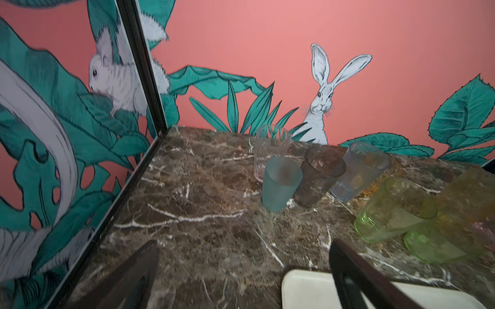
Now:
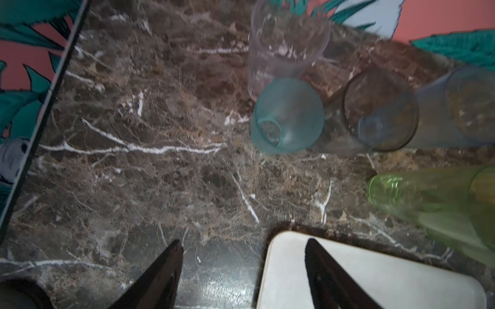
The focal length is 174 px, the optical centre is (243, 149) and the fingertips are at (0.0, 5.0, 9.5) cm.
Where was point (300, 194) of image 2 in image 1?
[308, 239]
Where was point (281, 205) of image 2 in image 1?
[297, 249]
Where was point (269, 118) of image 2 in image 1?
[271, 180]
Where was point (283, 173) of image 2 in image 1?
[291, 224]
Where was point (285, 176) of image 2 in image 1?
[293, 227]
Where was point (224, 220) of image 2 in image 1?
[256, 268]
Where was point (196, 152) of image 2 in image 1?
[227, 217]
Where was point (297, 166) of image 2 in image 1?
[299, 218]
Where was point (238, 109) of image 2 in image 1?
[251, 187]
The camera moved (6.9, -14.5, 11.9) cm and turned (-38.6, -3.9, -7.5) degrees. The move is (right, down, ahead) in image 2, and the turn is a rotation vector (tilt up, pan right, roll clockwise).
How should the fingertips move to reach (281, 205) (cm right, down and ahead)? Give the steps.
Match in image 1: (297, 249)
Lens distortion: small
Corrected for the turn = (297, 249) rotated by (38.6, 3.9, 7.5) degrees = (298, 129)
Shift in y = 129 - 205 = -76 px
Pixels from centre = 129 - 149 = -20 px
Depth = (focal length * move down - pixels from centre * move ahead) / shift = (174 * (-14.5) - (-20) * 11.9) / (-76) = (-2523 - (-238)) / (-76) = -2285 / (-76) = 30.1 cm
Right of the camera: about 6.7 cm
Down from the camera: about 9.0 cm
Offset = (right, down, depth) - fingertips = (6.7, 9.0, 30.1) - (0.0, 5.0, 9.5) = (6.7, 4.0, 20.6) cm
Is that point where the fingertips would close? no
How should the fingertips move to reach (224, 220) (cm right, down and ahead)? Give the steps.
Match in image 1: (256, 268)
Lens distortion: small
Corrected for the turn = (256, 268) rotated by (38.6, 3.9, 7.5) degrees = (259, 138)
Shift in y = 138 - 220 = -82 px
Pixels from centre = 138 - 149 = -11 px
Depth = (focal length * move down - pixels from centre * move ahead) / shift = (174 * (-14.5) - (-11) * 11.9) / (-82) = (-2523 - (-130.9)) / (-82) = -2392.1 / (-82) = 29.2 cm
Right of the camera: about -3.0 cm
Down from the camera: about 11.1 cm
Offset = (right, down, depth) - fingertips = (-3.0, 11.1, 29.2) - (0.0, 5.0, 9.5) = (-3.0, 6.1, 19.7) cm
Is that point where the fingertips would close? no
